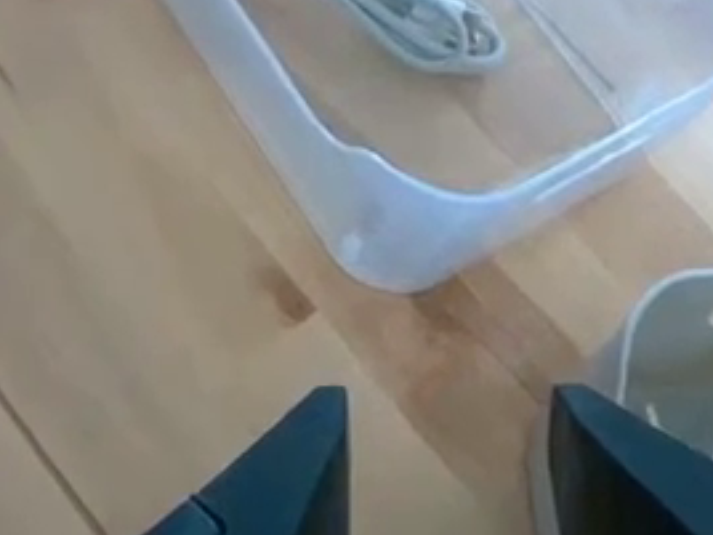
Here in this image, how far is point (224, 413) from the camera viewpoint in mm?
248

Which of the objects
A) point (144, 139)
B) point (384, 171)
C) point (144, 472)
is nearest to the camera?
point (384, 171)

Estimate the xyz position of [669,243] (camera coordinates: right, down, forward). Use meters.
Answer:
(0.110, -0.008, 0.299)

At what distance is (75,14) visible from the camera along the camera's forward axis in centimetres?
29.2

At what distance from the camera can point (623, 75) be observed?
32.5cm

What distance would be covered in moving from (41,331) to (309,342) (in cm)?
7.7

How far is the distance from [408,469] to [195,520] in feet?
0.61

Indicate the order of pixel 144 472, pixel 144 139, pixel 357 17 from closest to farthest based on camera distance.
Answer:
pixel 144 472
pixel 144 139
pixel 357 17

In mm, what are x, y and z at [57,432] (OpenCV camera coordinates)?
(-82, 45, 239)

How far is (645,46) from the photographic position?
33.2 centimetres

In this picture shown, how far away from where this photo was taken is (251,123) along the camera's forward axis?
0.29 meters

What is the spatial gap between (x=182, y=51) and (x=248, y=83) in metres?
0.03

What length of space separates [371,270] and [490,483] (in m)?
0.07

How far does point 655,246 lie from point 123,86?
187 millimetres

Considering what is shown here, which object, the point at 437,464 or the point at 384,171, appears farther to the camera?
the point at 437,464

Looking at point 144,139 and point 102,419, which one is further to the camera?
point 144,139

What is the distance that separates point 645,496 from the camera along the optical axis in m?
0.08

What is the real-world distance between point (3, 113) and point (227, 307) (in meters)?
0.09

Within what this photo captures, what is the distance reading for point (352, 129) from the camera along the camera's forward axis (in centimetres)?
29.4

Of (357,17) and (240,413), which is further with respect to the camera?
(357,17)

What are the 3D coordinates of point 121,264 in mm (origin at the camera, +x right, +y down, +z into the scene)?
(-70, -1, 261)

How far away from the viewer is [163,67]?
290 mm

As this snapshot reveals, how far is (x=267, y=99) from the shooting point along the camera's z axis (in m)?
0.28
